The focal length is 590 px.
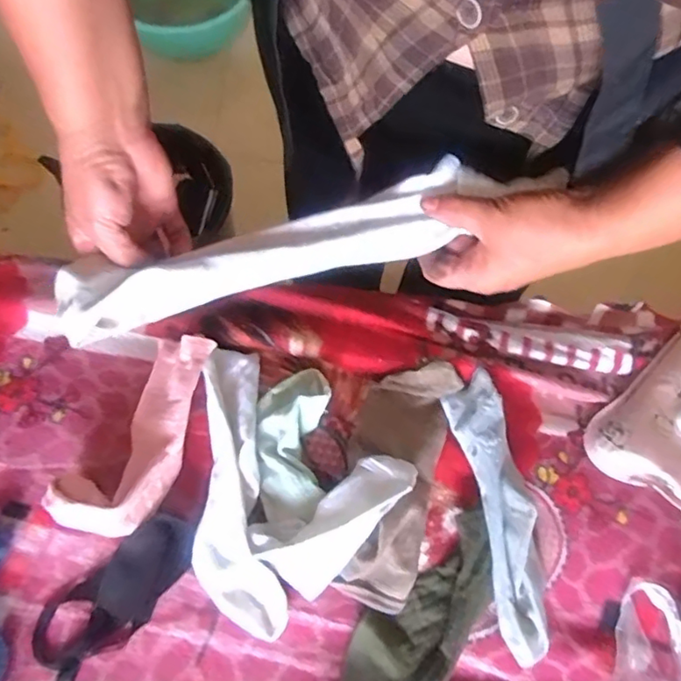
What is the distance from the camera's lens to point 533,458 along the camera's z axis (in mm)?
567

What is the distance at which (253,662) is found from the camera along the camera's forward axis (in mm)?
509

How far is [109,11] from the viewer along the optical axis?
32.3 centimetres

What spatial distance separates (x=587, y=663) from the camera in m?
0.53

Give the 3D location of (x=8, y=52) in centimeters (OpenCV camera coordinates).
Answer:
(-68.7, -59.9, 122.8)

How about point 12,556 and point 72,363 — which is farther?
point 72,363

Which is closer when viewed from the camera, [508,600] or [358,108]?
[358,108]

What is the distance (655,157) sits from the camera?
0.981ft

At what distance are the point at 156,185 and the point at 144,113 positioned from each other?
0.153ft

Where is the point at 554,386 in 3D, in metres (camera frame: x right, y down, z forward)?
(0.219, 0.046, 0.596)

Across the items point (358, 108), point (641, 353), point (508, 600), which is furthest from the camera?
point (641, 353)

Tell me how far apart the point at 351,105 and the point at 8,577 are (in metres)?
0.47

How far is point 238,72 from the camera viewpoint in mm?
1222

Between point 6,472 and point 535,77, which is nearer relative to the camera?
point 535,77

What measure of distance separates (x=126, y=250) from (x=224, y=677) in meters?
0.36

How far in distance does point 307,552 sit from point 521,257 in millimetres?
293

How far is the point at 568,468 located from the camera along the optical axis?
1.858 ft

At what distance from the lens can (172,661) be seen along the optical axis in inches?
19.88

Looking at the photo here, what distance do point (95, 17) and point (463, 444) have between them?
438 mm

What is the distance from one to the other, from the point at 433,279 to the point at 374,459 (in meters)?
0.19

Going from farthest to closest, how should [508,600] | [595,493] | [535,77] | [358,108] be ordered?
[595,493] → [508,600] → [358,108] → [535,77]

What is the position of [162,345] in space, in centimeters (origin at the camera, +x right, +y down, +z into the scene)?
(-16.7, 0.4, 56.6)

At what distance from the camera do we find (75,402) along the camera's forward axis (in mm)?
559
